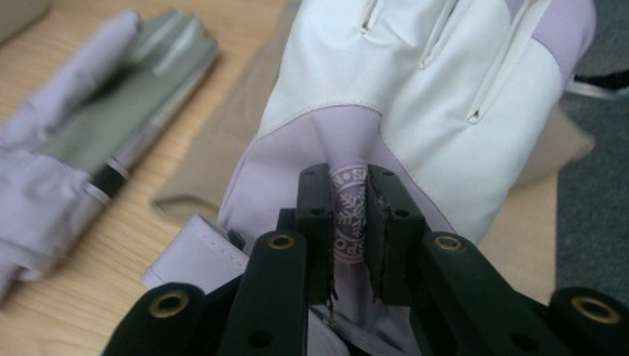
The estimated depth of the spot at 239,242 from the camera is 113 mm.
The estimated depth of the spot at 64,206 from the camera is 185 mm.
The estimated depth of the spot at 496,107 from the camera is 141 mm.
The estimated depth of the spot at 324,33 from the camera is 119 mm.
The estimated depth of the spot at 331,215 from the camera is 77 mm.
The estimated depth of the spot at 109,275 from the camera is 190 mm.
